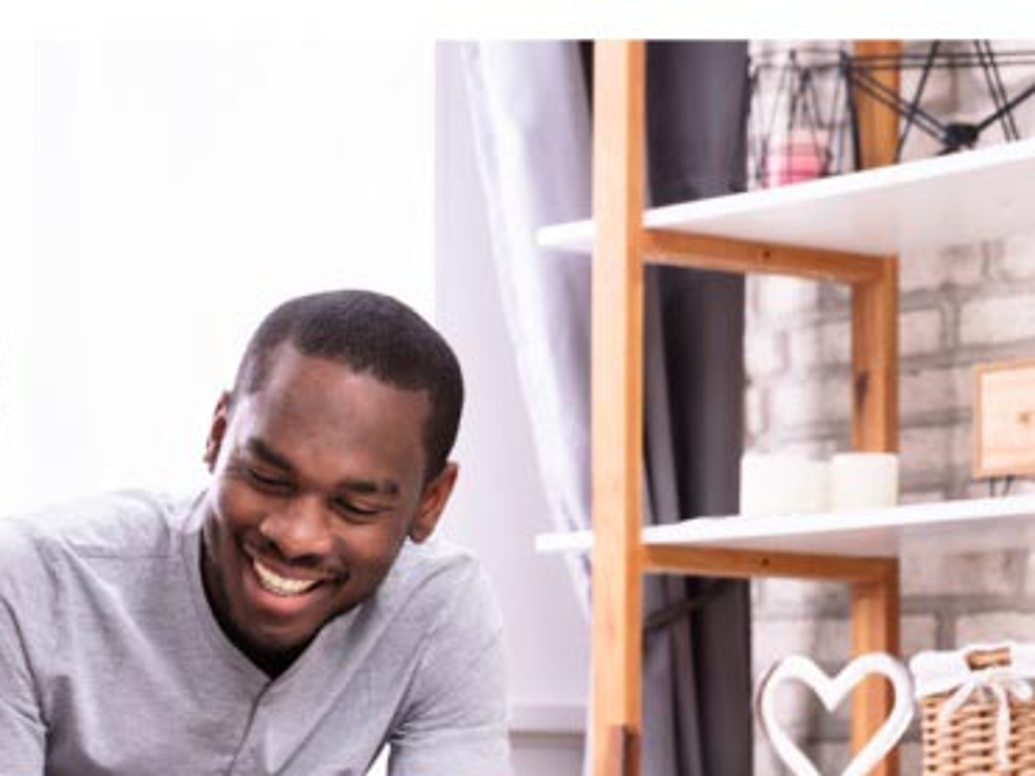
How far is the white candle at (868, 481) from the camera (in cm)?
332.4
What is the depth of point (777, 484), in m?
3.334
